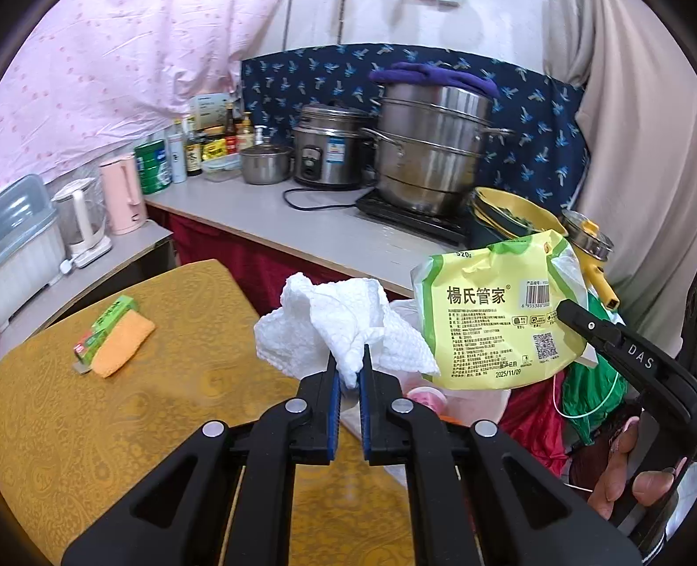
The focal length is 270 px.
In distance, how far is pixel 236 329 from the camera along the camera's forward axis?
1.252 ft

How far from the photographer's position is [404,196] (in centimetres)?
59.9

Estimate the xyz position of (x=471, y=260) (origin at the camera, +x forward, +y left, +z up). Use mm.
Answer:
(178, -87, 16)

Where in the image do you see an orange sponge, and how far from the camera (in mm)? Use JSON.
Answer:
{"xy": [124, 344], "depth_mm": 301}

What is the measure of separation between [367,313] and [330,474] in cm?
21.0

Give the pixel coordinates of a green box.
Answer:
(106,327)

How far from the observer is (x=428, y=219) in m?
0.60

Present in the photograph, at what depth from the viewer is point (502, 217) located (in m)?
0.45

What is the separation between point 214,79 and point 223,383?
123.0 cm

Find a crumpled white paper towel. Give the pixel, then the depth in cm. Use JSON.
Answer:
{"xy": [343, 331], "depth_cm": 12.5}

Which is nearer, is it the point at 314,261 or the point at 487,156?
the point at 314,261

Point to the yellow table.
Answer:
[127, 414]

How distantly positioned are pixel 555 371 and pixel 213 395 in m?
0.36

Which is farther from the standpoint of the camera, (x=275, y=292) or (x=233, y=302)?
(x=275, y=292)

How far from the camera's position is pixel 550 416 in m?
0.51

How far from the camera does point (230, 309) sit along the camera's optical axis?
413 millimetres

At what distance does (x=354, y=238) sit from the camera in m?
0.57

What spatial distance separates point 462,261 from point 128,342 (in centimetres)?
44.9

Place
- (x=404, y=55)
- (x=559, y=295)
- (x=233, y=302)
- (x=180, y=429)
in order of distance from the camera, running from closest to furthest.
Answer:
(x=559, y=295) → (x=180, y=429) → (x=233, y=302) → (x=404, y=55)

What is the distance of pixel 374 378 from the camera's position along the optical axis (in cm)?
9.4

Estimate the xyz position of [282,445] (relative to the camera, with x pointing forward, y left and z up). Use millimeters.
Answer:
(58, 17, -41)
